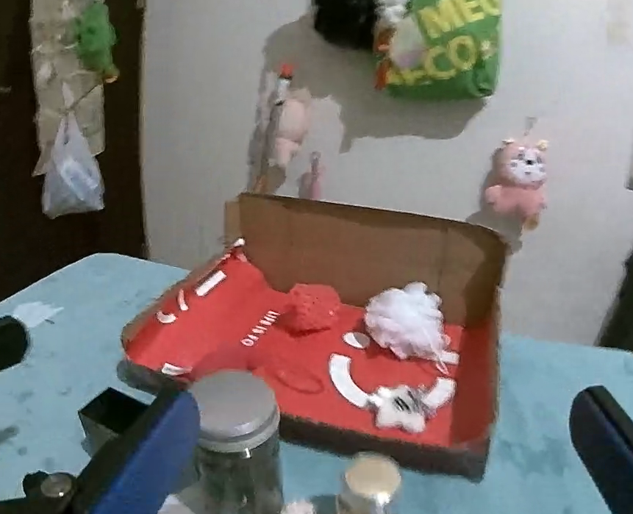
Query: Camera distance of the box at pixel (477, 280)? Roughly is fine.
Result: 53 cm
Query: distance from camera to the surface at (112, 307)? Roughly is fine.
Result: 59 cm
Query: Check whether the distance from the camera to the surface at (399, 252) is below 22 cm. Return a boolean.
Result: false
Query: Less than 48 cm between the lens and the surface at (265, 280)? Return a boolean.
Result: false
